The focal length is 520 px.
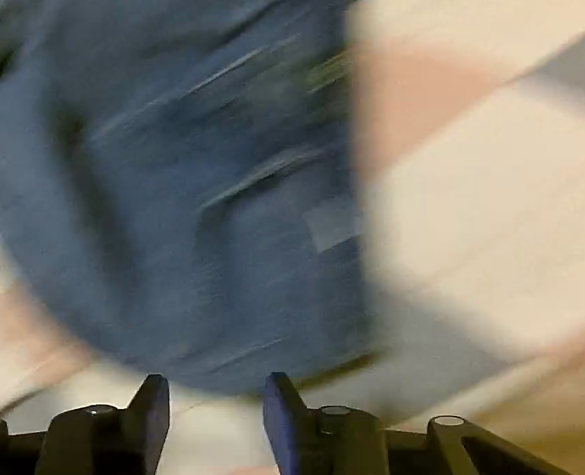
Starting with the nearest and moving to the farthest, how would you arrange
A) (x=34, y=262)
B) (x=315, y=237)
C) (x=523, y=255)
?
(x=523, y=255) < (x=315, y=237) < (x=34, y=262)

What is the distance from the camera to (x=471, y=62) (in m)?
0.272

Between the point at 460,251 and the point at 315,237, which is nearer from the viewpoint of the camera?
the point at 460,251

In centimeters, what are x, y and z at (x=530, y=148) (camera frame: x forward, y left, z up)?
(24.9, -12.5, 4.7)

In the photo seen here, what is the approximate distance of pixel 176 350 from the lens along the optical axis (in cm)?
33.8

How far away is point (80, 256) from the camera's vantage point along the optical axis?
1.240 ft

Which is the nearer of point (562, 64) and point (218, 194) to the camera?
point (562, 64)

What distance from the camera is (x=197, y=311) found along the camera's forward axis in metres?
0.334

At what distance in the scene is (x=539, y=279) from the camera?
0.789ft

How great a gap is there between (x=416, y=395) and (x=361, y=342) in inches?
1.69

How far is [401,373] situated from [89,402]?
0.829 ft

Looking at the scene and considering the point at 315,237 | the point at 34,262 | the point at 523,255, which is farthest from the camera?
the point at 34,262

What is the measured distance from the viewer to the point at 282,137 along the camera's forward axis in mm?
324

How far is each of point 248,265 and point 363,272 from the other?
0.076m

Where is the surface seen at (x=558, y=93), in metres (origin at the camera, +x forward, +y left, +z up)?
(0.246, -0.145, 0.078)

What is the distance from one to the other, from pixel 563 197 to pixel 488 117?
5.9 cm

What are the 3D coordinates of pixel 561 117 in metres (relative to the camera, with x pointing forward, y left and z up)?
(0.243, -0.143, 0.064)

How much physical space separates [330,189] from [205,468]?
0.646 feet

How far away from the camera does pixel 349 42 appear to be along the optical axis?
0.316m

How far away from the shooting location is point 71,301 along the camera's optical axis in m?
0.387

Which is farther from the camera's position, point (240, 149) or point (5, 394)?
point (5, 394)

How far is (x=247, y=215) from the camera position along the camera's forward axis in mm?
329

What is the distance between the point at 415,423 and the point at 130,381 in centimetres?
21.1
